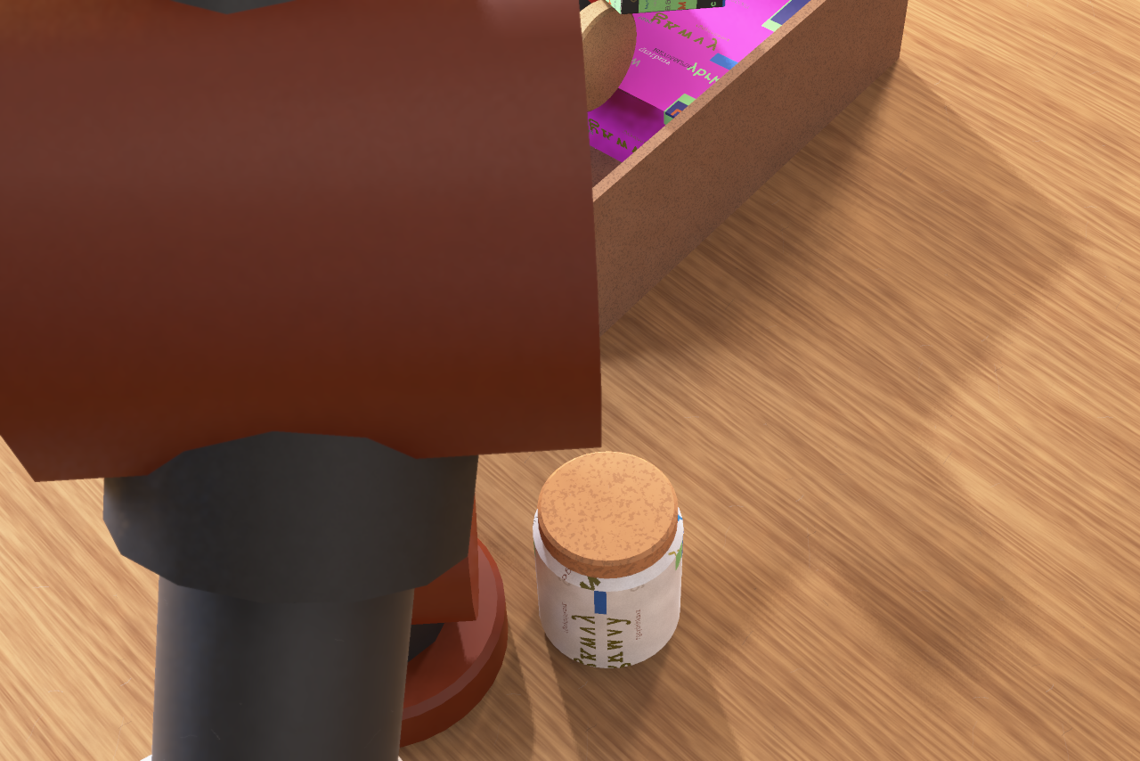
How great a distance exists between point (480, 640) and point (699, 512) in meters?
0.163

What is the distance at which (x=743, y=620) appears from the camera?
901mm

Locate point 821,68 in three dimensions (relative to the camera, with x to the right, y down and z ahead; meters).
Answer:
(0.170, -0.211, 1.106)

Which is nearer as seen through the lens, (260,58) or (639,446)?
(260,58)

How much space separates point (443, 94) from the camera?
0.973 feet

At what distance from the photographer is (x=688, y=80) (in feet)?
3.573

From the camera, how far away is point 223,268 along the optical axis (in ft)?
0.970

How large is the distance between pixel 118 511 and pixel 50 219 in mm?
74

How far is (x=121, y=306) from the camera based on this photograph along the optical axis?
11.67 inches

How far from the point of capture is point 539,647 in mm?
894

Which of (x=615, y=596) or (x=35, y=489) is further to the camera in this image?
(x=35, y=489)

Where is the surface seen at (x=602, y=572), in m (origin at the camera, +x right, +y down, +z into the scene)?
(0.016, 0.095, 0.813)

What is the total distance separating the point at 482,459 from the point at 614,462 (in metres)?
0.152

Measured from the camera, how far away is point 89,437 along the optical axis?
315mm

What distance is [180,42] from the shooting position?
0.302 m

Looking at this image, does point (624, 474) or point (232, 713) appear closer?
point (232, 713)

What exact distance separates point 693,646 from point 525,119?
0.631 m
